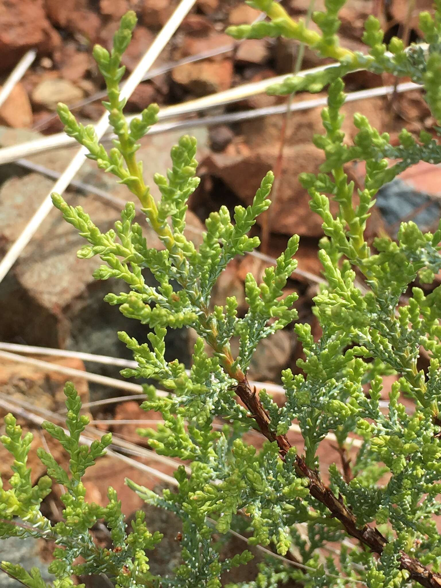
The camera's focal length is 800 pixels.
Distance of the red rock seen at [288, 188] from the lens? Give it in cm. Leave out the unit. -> 25.1
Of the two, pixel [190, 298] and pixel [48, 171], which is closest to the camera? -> pixel [190, 298]
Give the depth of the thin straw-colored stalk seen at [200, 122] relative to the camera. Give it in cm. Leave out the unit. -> 24.2
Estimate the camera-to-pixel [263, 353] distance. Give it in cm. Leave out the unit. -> 23.4
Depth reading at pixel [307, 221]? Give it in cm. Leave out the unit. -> 25.0
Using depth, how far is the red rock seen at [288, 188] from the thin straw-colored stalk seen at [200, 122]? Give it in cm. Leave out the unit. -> 3.5
